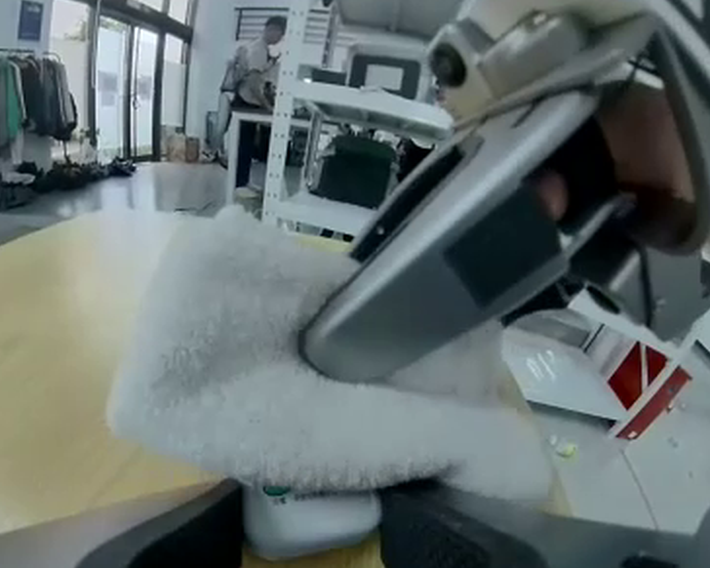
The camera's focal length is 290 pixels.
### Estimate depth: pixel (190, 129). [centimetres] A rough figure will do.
~508 centimetres.

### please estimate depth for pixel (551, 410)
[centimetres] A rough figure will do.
~124 centimetres.

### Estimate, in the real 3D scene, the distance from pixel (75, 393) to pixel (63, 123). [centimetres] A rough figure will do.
~366 centimetres.

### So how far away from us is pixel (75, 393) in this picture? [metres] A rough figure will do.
~0.10 metres.

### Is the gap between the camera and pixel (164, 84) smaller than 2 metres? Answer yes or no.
No.

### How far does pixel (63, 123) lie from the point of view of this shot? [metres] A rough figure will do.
~1.96 metres.

